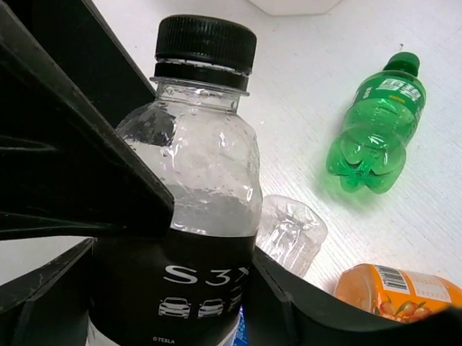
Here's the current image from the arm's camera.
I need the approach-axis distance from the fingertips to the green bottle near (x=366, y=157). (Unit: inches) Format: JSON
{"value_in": 5.5}

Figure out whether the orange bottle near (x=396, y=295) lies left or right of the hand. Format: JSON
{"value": "right"}

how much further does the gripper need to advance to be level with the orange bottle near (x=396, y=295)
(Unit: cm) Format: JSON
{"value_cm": 3.0}

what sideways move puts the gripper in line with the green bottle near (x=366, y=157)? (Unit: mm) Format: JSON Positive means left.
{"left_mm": -158}

